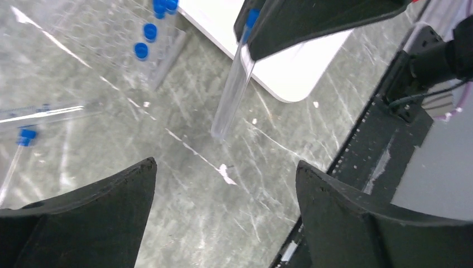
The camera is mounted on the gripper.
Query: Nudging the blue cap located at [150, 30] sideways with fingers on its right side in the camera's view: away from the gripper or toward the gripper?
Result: away from the gripper
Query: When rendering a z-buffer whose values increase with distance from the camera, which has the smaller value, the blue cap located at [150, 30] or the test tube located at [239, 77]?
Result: the test tube
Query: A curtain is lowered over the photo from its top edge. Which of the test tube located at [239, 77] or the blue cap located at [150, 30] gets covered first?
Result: the blue cap
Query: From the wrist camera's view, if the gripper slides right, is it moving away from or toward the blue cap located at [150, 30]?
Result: away from
